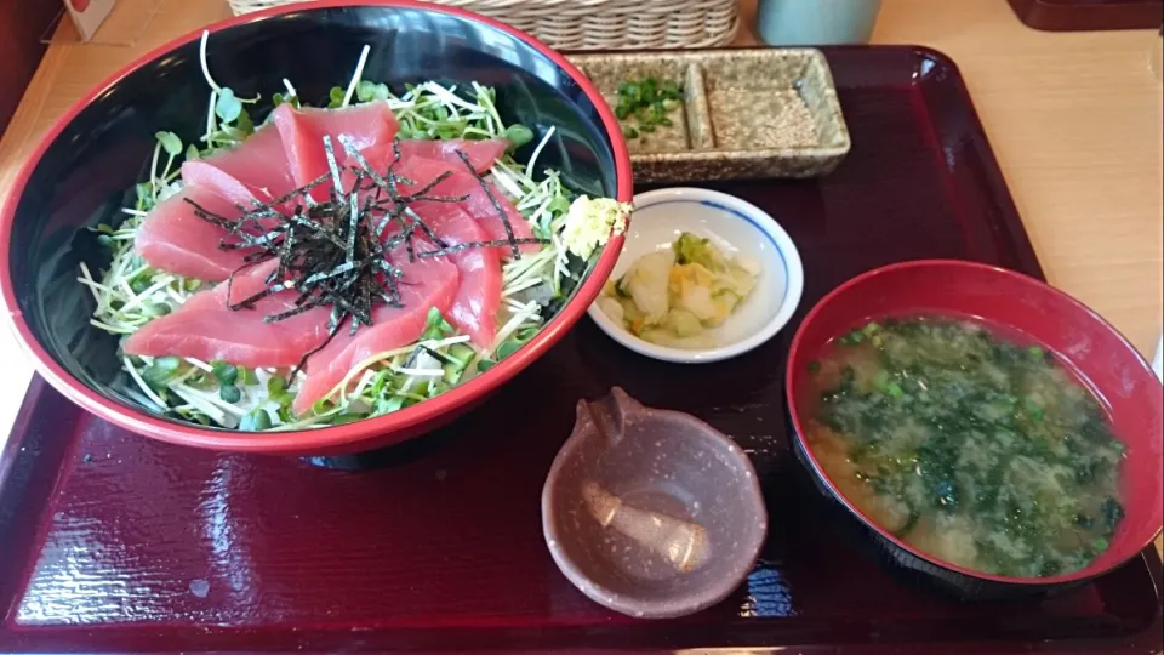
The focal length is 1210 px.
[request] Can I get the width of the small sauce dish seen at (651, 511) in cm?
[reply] 8.0
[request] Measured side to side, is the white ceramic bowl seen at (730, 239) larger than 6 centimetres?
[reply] yes
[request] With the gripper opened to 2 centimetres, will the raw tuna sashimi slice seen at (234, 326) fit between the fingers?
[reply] no
